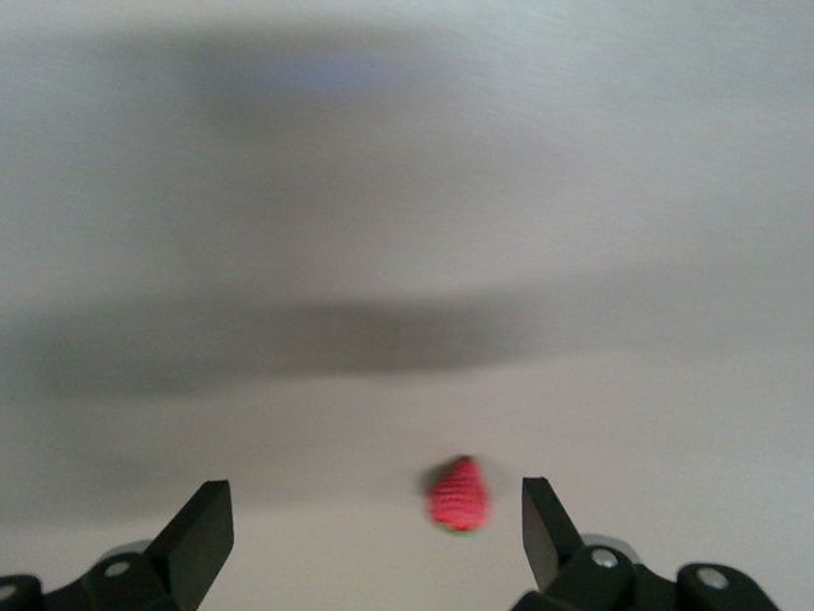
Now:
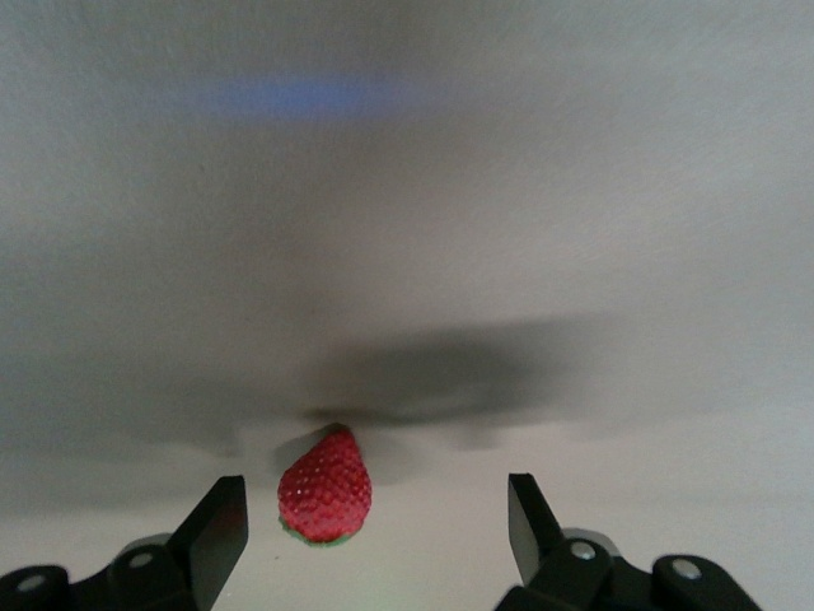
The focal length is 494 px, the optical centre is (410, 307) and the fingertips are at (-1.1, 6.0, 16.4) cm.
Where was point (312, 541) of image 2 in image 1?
[453, 532]
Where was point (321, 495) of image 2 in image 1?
[457, 499]
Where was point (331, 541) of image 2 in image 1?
[466, 531]
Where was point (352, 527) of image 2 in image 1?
[480, 520]
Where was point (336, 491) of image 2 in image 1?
[467, 496]
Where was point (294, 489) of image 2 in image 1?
[440, 495]
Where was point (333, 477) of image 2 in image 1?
[465, 486]
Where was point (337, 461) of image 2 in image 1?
[466, 476]
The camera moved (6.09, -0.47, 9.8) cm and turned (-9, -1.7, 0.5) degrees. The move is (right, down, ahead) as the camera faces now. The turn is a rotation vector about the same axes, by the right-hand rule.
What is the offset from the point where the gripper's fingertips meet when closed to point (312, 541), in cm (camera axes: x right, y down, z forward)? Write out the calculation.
Match in image 1: (453, 532)
Lens distortion: small
Without the rotation = (453, 532) rotated by (9, 1.7, -0.5) degrees = (467, 444)
Disparity in x = 467 − 312 = 155 px
Pixels from centre = 467 − 410 = 57 px
Depth = (focal length × move right − pixels from centre × move ahead) ÷ disparity = (494 × 6.09 − 57 × 9.8) ÷ 155 = (3008.46 − 558.6) ÷ 155 = 2449.86 ÷ 155 = 15.8 cm
Right of the camera = (x − centre x) × depth ÷ focal length = (312 − 410) × 15.8 ÷ 494 = -3.1 cm
Down from the camera = (y − centre y) × depth ÷ focal length = (541 − 307) × 15.8 ÷ 494 = 7.5 cm
Offset = (right, down, depth) − fingertips = (-3.1, 7.5, 15.8) − (-1.1, 6.0, 16.4) = (-2.0, 1.5, -0.6) cm
Would the fingertips close on that exact spot? maybe
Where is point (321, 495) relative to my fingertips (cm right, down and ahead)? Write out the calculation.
Match in image 1: (457, 499)
Lens distortion: small
Without the rotation = (457, 499) rotated by (9, 1.7, -0.5) degrees = (471, 414)
Disparity in x = 471 − 321 = 150 px
Pixels from centre = 471 − 410 = 61 px
Depth = (focal length × move right − pixels from centre × move ahead) ÷ disparity = (494 × 6.09 − 61 × 9.8) ÷ 150 = (3008.46 − 597.8) ÷ 150 = 2410.66 ÷ 150 = 16.1 cm
Right of the camera = (x − centre x) × depth ÷ focal length = (321 − 410) × 16.1 ÷ 494 = -2.9 cm
Down from the camera = (y − centre y) × depth ÷ focal length = (495 − 307) × 16.1 ÷ 494 = 6.1 cm
Offset = (right, down, depth) − fingertips = (-2.9, 6.1, 16.1) − (-1.1, 6.0, 16.4) = (-1.8, 0.1, -0.3) cm
Would the fingertips close on that exact spot? yes
